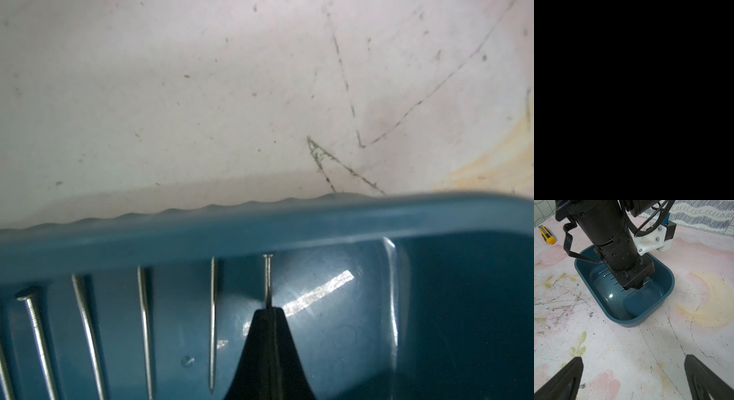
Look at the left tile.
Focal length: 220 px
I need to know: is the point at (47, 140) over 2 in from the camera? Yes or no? Yes.
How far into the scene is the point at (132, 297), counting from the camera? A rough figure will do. It's roughly 4 in from the lens.
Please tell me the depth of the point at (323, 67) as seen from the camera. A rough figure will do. Depth: 4 in.
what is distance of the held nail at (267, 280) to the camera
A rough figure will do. Around 4 in.
